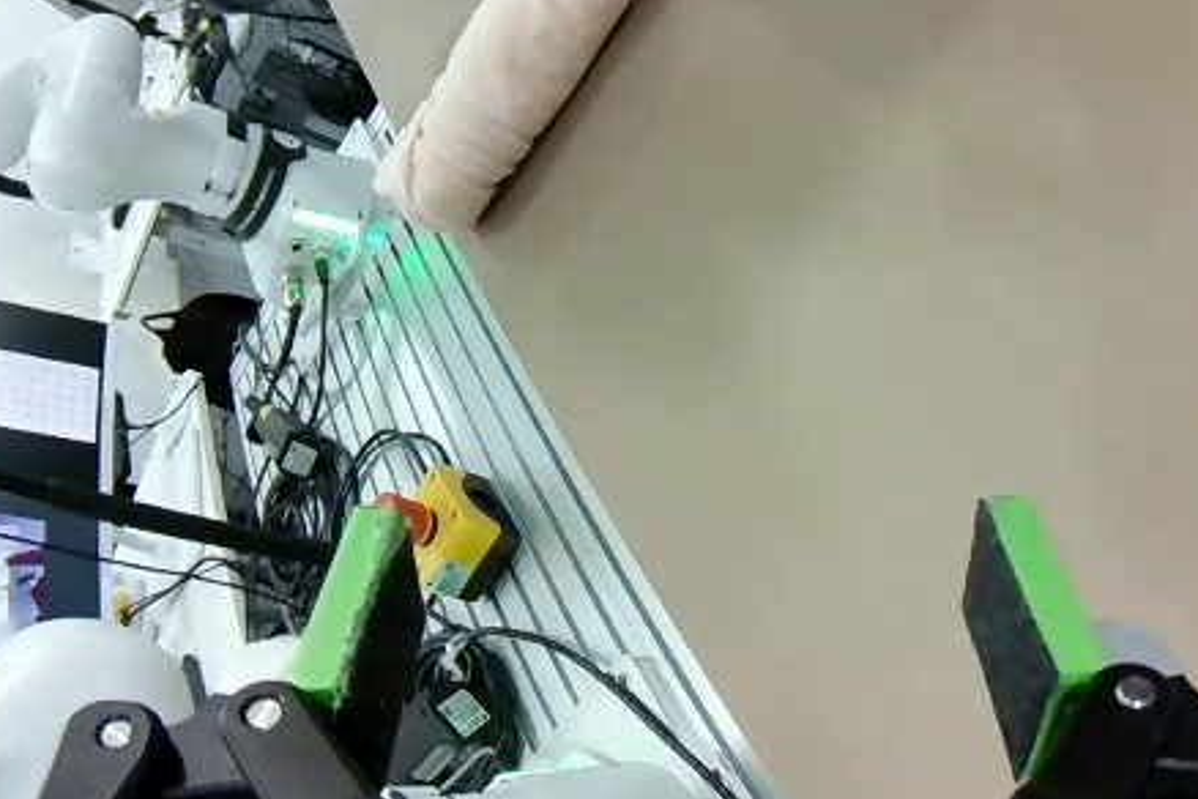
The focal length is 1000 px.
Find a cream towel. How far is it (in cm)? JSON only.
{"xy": [553, 6], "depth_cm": 54.9}
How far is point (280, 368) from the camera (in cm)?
106.7
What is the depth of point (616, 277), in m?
0.518
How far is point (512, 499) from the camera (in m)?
0.760
